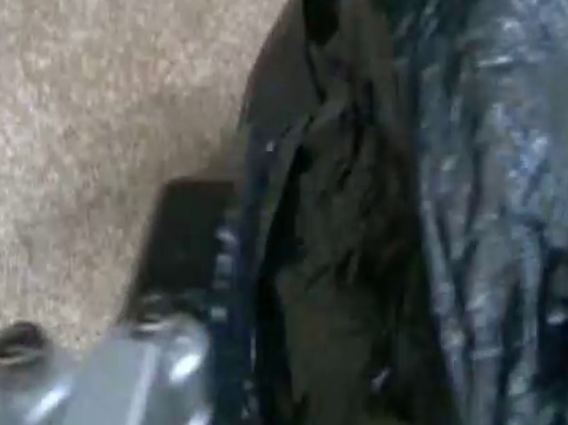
**Report the depth value at the spot at pixel (228, 114). Give it in millimeters. Roughly is fine. Digits only.**
375

**which of the spot at pixel (36, 233) and the spot at pixel (153, 40) does the camera see from farther away**
spot at pixel (153, 40)

**What's the z-distance of the spot at pixel (18, 37) from the camera in millimeters? Roughly is fine. Digits only.**
309

**distance camera the spot at pixel (17, 306)
Give it in millimeters. Roughly is fine. Digits only.**
291

**Say the depth of the spot at pixel (41, 40). Give it in millimeters. Roughly is fine. Digits only.**
315

**What distance is there between the spot at pixel (41, 40) and the spot at pixel (153, 40) in millimeters? Roughly is fine. Digits only.**
58

